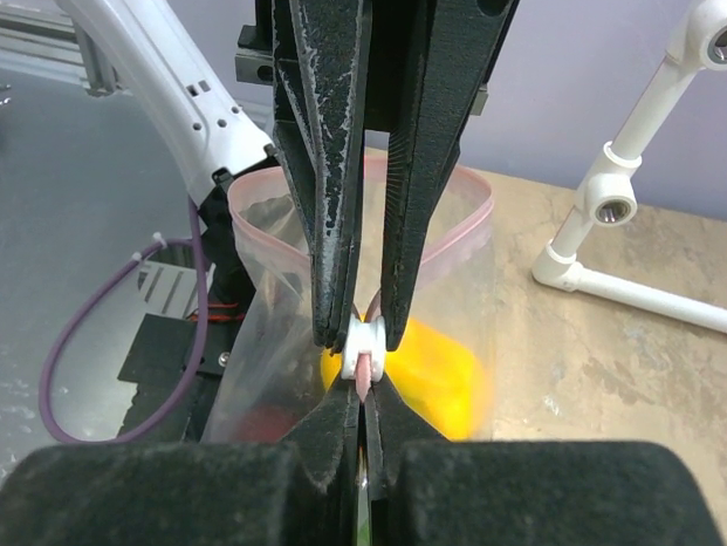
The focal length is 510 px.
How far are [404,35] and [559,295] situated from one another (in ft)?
1.54

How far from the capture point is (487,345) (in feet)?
1.62

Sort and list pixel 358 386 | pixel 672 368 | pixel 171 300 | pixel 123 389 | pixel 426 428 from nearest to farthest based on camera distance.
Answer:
pixel 426 428 < pixel 358 386 < pixel 123 389 < pixel 171 300 < pixel 672 368

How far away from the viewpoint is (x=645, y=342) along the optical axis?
1.742 ft

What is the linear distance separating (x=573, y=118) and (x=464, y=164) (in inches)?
5.77

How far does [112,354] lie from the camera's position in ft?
1.40

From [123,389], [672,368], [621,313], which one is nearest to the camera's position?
[123,389]

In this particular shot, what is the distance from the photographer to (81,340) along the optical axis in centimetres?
42.8

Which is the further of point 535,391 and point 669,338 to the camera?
point 669,338

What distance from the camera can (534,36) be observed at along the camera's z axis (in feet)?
1.85

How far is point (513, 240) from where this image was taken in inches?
23.46

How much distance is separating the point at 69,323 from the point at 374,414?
42.0 cm

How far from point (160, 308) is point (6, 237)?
170 mm

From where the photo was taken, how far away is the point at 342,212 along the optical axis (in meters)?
0.11

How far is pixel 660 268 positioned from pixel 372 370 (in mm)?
608

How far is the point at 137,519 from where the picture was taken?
0.101 feet

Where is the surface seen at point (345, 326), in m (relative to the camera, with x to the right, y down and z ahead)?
(-0.004, 0.012, 0.119)

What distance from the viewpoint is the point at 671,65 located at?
358 millimetres

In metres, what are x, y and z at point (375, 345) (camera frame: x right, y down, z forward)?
(0.003, 0.017, 0.120)

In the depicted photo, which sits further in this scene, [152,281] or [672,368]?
[672,368]

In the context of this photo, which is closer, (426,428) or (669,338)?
(426,428)

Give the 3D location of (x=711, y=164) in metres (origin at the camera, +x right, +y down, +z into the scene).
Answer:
(0.452, -0.141, 0.650)

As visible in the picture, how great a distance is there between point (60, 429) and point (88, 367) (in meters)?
0.06
